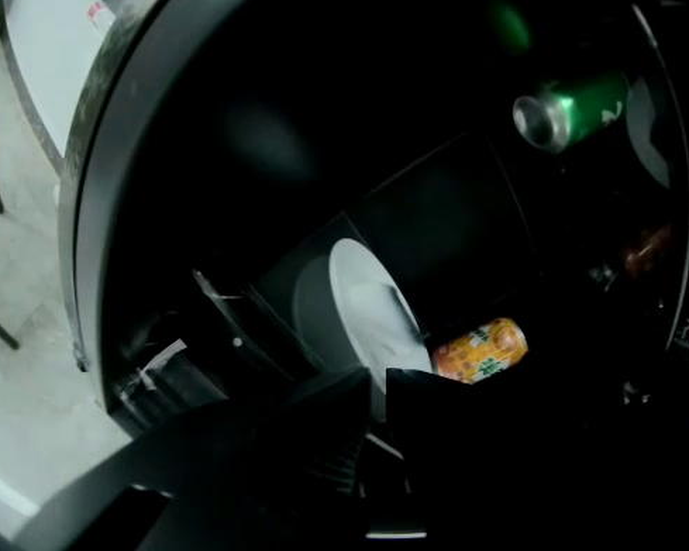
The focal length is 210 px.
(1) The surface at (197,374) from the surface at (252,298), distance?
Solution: Just about 211 millimeters.
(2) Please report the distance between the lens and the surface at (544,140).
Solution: It's roughly 102 millimeters from the lens.
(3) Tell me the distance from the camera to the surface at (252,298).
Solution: I'd estimate 363 millimeters.
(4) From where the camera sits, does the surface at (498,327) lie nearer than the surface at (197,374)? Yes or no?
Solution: Yes.
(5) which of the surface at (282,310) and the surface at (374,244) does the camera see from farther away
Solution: The surface at (282,310).
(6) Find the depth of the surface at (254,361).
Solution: 471 millimeters.
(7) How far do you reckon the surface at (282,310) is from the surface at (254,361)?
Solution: I get 207 millimeters.
